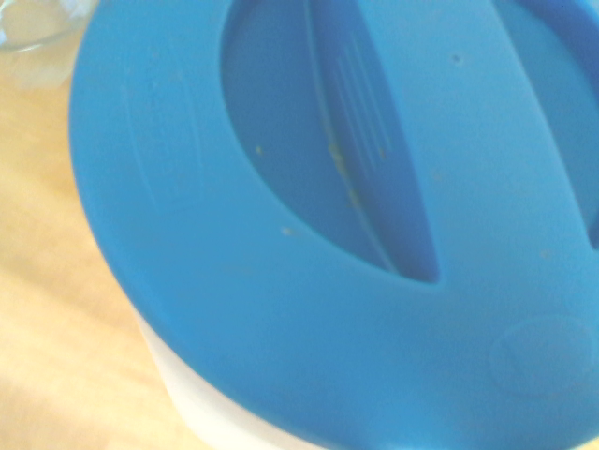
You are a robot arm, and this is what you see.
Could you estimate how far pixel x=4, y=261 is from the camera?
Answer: 35.0 centimetres
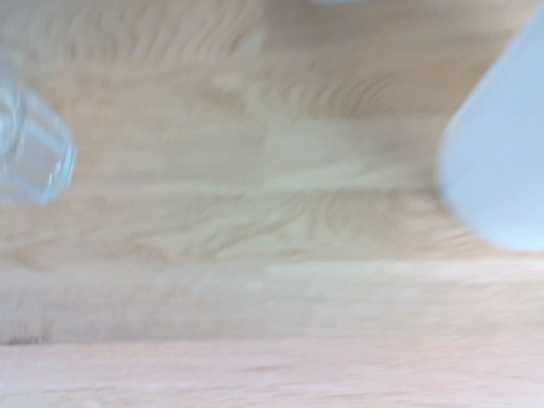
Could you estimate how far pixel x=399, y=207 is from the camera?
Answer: 37.4 centimetres
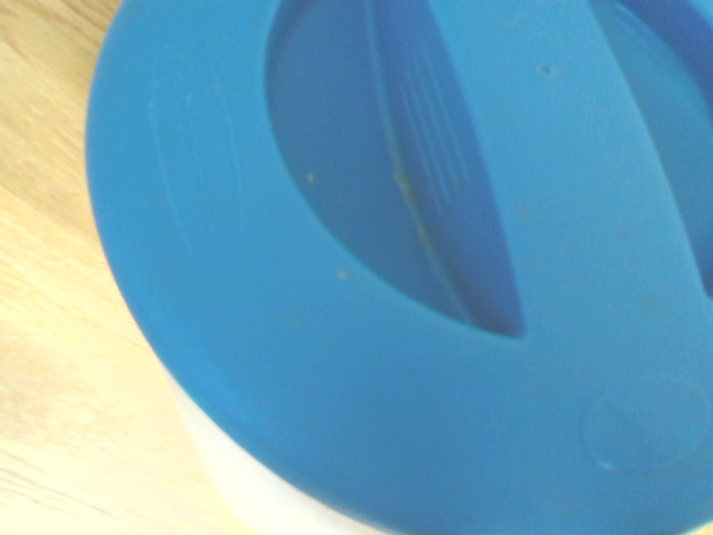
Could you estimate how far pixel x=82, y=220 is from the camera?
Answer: 32.9 centimetres
